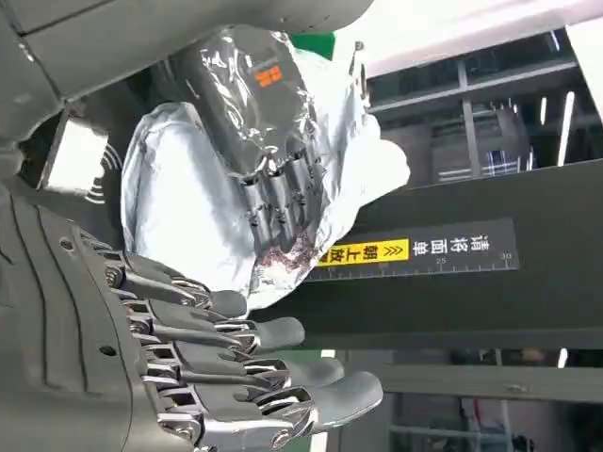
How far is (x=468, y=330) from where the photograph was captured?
307mm

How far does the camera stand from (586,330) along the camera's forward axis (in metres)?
0.280

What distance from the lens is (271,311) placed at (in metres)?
0.378

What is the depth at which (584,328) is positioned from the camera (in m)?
0.281

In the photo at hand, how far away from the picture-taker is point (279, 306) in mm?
378
